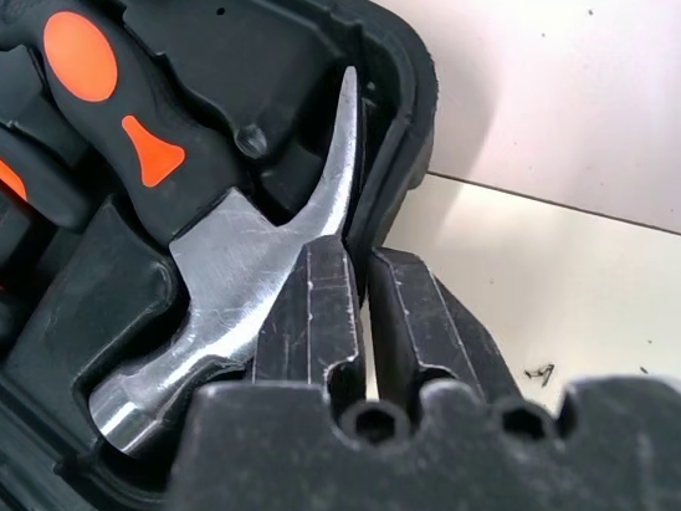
What distance is the hammer at (x=196, y=233) from the camera at (centimeters)? Tell me briefly. -> 11.0 cm from the camera.
So is point (x=233, y=144) further from the camera than 30 cm, would you say? Reply YES or NO. -> NO.
Camera distance of point (x=20, y=432) (centimeters)? Answer in a sentence. -> That's 11.0 cm.
Depth reading at point (x=435, y=101) (centimeters)? Tell me briefly. -> Approximately 10.4 cm.
